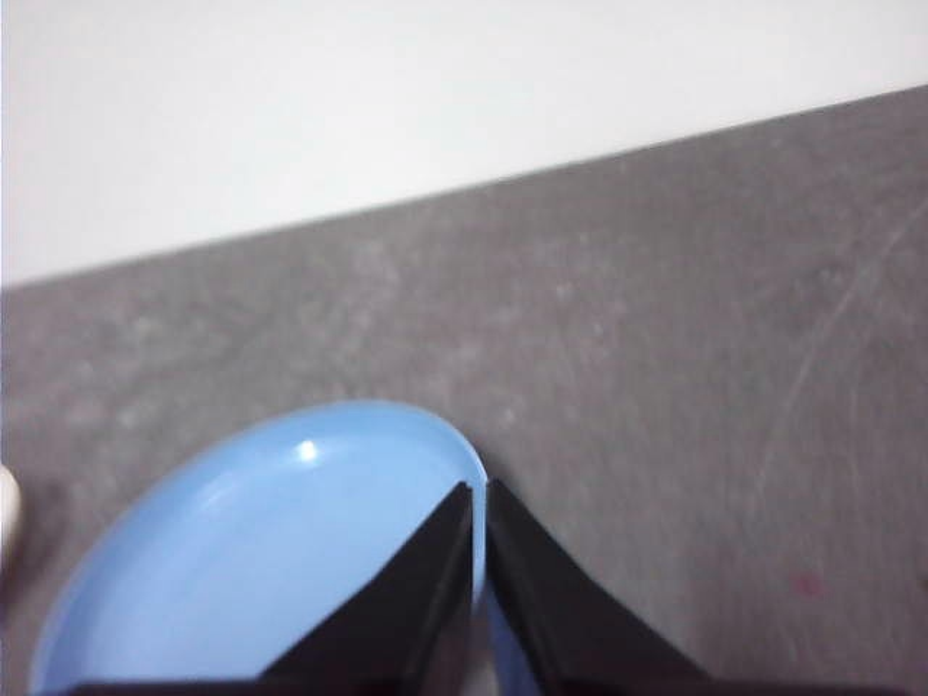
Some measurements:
if the hand moves 0.06 m straight ahead, does it still fall short of the blue plate @ (274, 558)
[A] Yes
[B] No
Answer:
A
is the blue plate @ (274, 558) left of the jaws
[A] No
[B] Yes
Answer:
B
From the end effector's own viewpoint, up or down to point at the blue plate @ (274, 558)?
[A] up
[B] down
Answer:
B
